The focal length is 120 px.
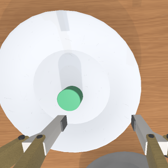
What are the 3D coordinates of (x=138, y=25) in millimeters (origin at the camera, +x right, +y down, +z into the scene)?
(82, -87, 168)

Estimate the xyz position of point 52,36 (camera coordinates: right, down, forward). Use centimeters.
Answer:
(-4.2, -6.6, 18.3)

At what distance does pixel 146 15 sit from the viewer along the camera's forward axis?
0.536 ft

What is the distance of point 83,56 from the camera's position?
0.188m

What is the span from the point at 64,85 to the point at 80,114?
0.056 metres

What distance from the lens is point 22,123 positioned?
0.705ft

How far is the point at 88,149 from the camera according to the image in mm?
202

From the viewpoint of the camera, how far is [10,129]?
242 mm

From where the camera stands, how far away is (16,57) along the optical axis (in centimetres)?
19.6

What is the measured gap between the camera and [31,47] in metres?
0.191

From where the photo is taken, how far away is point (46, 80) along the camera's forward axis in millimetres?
206
